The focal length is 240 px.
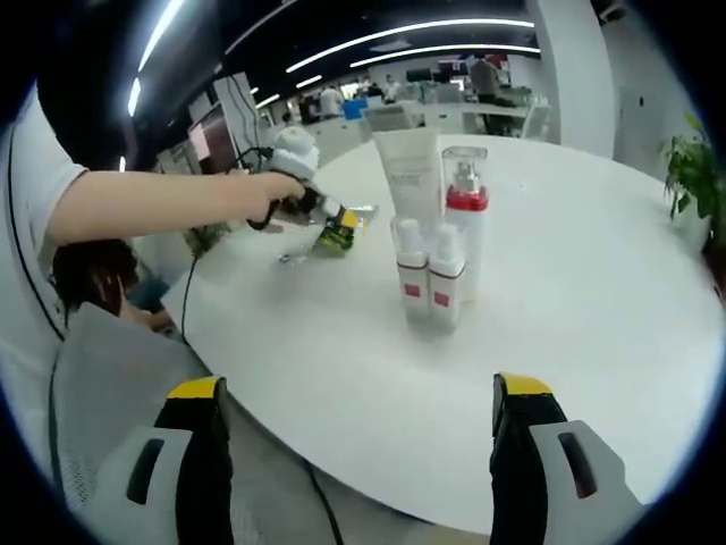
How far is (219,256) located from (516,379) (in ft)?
2.077

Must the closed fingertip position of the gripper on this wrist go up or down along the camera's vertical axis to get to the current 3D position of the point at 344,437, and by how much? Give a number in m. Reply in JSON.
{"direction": "down", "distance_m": 0.094}

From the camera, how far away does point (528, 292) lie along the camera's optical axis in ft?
0.792

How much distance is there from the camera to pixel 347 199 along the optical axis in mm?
566

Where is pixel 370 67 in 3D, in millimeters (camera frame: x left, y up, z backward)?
(-249, 4653, -3957)

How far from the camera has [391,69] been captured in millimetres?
3778

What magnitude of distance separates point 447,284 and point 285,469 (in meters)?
0.250

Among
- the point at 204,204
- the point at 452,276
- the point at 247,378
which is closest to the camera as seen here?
the point at 452,276

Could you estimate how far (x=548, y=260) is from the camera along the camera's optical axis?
26.5cm

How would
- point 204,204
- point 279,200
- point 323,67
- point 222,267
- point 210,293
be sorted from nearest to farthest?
1. point 204,204
2. point 279,200
3. point 210,293
4. point 222,267
5. point 323,67

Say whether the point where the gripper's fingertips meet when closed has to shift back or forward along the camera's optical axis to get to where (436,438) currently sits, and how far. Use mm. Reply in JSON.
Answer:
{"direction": "forward", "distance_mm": 33}

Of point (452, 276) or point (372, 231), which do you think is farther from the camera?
point (372, 231)

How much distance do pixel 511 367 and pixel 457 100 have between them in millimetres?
4339

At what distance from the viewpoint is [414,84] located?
3863 millimetres

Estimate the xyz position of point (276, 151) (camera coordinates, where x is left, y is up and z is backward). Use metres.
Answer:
(0.115, 0.169, -0.289)

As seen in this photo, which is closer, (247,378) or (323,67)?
(247,378)

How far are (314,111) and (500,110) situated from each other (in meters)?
3.618

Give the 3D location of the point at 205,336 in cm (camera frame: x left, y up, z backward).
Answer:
(25.2, -10.4, -32.8)

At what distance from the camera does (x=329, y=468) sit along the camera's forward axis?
160mm

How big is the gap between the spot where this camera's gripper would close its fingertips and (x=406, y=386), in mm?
101

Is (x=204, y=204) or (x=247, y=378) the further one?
(x=247, y=378)

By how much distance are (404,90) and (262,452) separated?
228.85 inches

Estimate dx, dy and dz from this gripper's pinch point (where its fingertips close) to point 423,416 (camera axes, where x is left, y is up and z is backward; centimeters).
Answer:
(-4.6, -7.1, -5.3)

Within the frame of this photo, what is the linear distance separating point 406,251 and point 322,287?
6.91 inches

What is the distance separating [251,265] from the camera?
45.4 centimetres

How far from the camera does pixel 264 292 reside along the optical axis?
1.226 feet

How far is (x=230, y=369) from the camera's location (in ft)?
0.882
